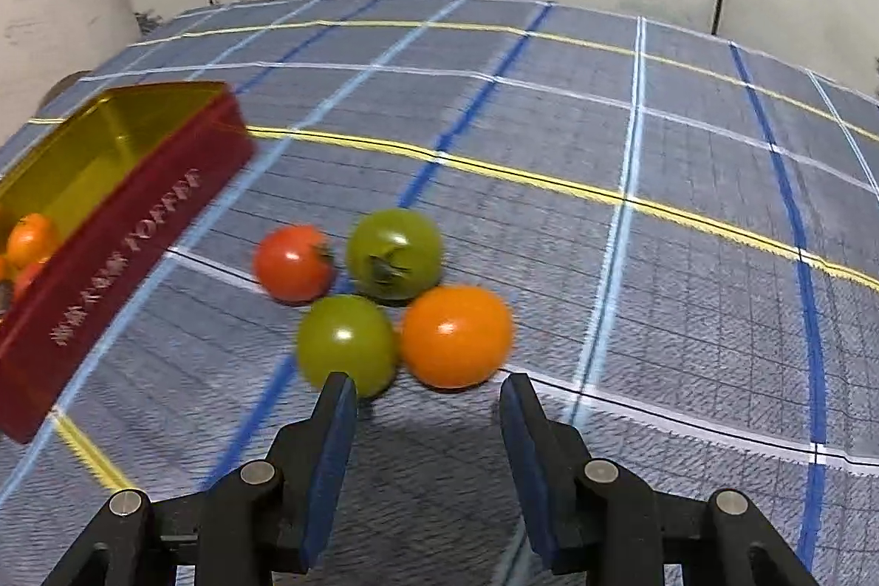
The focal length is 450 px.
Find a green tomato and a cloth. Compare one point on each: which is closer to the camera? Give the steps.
Green tomato: pixel (346, 344), depth: about 13.8 cm
Cloth: pixel (251, 328), depth: about 18.1 cm
Compare the depths: 13.8 < 18.1
Closer: green tomato
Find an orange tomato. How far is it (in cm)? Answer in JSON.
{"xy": [457, 335], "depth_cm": 13.8}
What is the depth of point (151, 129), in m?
0.304
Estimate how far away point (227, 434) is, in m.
0.150
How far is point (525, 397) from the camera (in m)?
0.094
